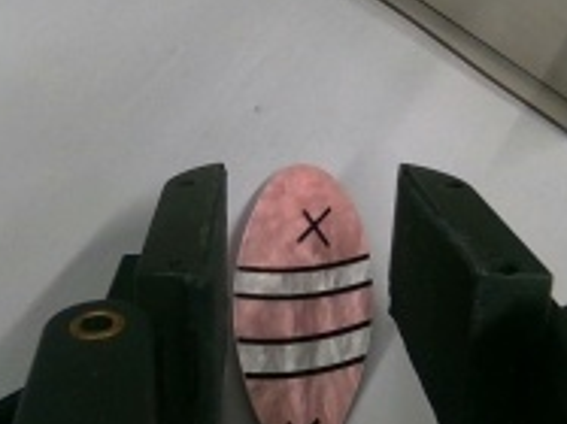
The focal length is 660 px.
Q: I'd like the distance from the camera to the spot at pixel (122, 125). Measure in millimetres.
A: 123 mm
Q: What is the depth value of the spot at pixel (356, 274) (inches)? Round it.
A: 4 in
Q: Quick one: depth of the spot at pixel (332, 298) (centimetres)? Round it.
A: 11 cm
